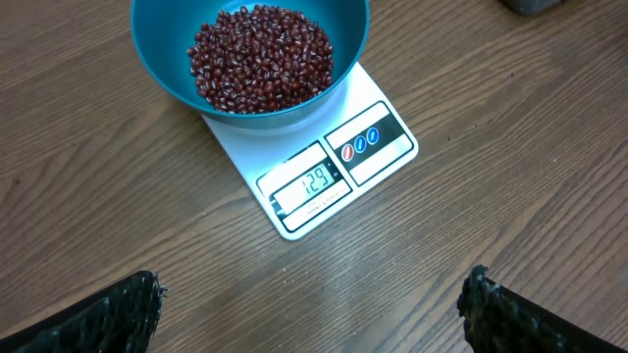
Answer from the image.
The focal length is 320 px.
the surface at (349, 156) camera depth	289 millimeters.
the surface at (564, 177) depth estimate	312 millimeters.
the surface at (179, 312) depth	267 millimeters.
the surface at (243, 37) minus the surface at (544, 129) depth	-52 millimeters.
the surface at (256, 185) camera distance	277 millimeters.
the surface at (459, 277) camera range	285 millimeters.
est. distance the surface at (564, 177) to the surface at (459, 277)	150 millimeters.
